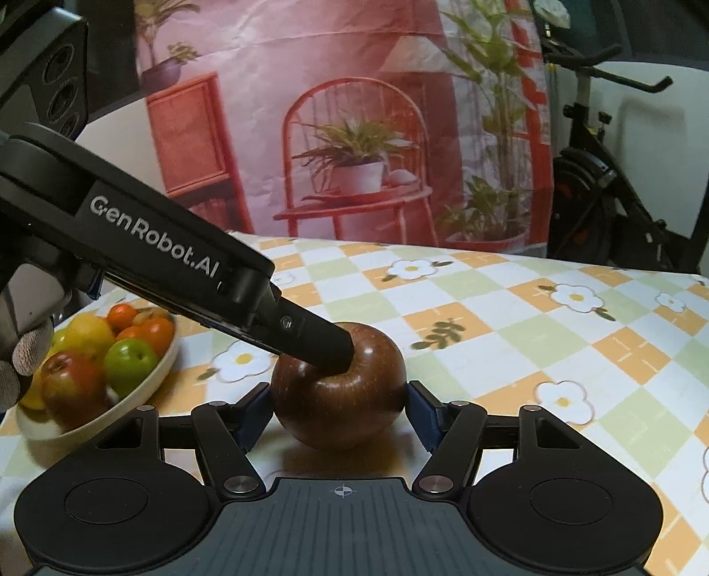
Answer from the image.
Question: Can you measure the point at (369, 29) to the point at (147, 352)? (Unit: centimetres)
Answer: Roughly 91.3 centimetres

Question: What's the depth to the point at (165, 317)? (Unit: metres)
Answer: Roughly 0.271 metres

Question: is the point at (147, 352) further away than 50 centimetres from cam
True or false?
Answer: False

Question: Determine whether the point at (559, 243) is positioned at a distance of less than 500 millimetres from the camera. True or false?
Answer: False

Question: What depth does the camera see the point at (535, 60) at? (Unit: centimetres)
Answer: Roughly 71.5 centimetres

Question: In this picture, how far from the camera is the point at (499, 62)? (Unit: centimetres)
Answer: Roughly 72.0 centimetres

